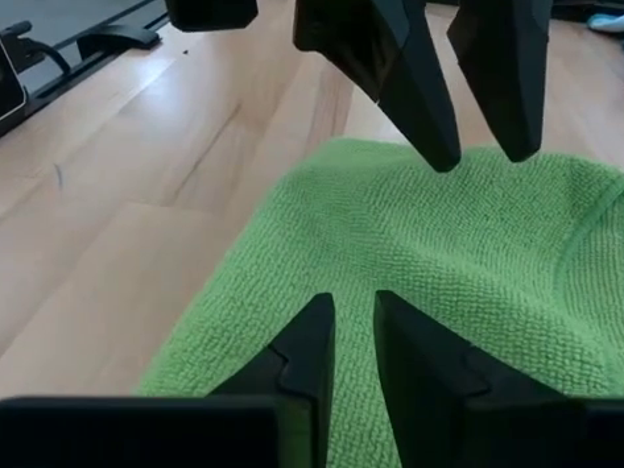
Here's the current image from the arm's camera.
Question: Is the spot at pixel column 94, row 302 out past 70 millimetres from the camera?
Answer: Yes

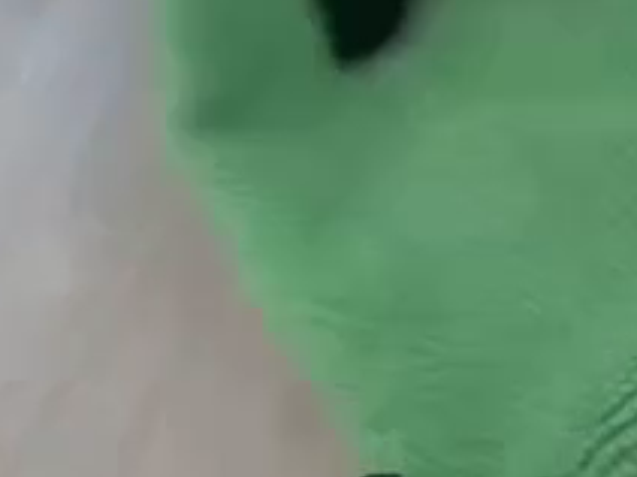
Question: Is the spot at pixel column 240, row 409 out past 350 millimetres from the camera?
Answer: No

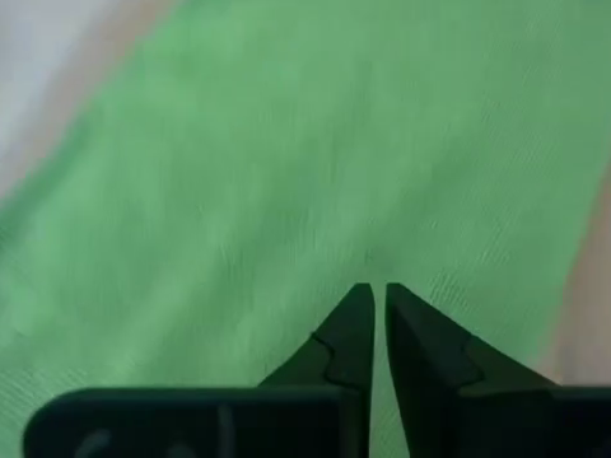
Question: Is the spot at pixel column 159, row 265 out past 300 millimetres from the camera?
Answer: No

